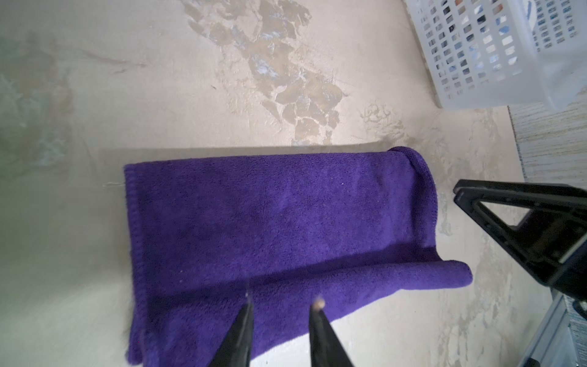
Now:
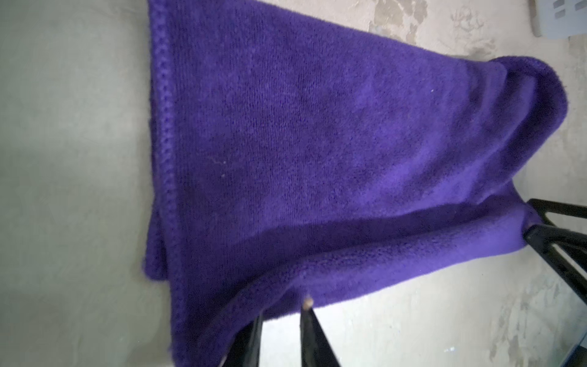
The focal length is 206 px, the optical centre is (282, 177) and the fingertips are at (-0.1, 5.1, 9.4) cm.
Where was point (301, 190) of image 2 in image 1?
[242, 277]
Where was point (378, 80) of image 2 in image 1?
[295, 187]
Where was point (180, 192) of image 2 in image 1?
[151, 302]
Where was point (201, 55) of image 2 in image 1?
[160, 209]
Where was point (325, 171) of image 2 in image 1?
[260, 259]
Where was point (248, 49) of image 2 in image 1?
[193, 195]
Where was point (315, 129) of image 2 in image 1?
[249, 231]
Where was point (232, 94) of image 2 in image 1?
[184, 224]
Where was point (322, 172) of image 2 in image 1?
[257, 260]
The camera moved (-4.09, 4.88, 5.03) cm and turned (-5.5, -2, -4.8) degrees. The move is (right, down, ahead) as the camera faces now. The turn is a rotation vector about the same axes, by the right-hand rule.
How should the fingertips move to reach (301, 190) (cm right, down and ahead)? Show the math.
Same point in image 1: (242, 277)
Lens distortion: small, but non-square pixels can throw off triangulation
Depth by eye ≈ 10.6 cm
Right of the camera = (x − centre x) × depth ÷ focal length = (301 − 282) × 10.6 ÷ 206 = 1.0 cm
Down from the camera = (y − centre y) × depth ÷ focal length = (190 − 177) × 10.6 ÷ 206 = 0.7 cm
From the fingertips = (right, down, depth) − fingertips = (1.0, 0.7, 10.6) − (-0.1, 5.1, 9.4) = (1.1, -4.4, 1.2) cm
Would the fingertips close on that exact spot? no
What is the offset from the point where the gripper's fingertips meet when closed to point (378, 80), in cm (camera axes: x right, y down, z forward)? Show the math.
Same point in image 1: (295, 187)
Lens distortion: small
With the camera's turn undone = (295, 187) rotated by (5.5, 2, 4.8) degrees = (302, 169)
Disparity in y = 169 − 80 = 89 px
Pixels from centre = 169 − 177 = -8 px
Depth = (focal length × move down − pixels from centre × move ahead) ÷ disparity = (206 × 4.88 − (-8) × 5.03) ÷ 89 = (1005.28 − (-40.24)) ÷ 89 = 1045.52 ÷ 89 = 11.7 cm
Right of the camera ≈ 5.6 cm
Down from the camera ≈ -5.2 cm
From the fingertips = (right, down, depth) − fingertips = (5.6, -5.2, 11.7) − (-0.1, 5.1, 9.4) = (5.7, -10.3, 2.3) cm
Would the fingertips close on that exact spot? no
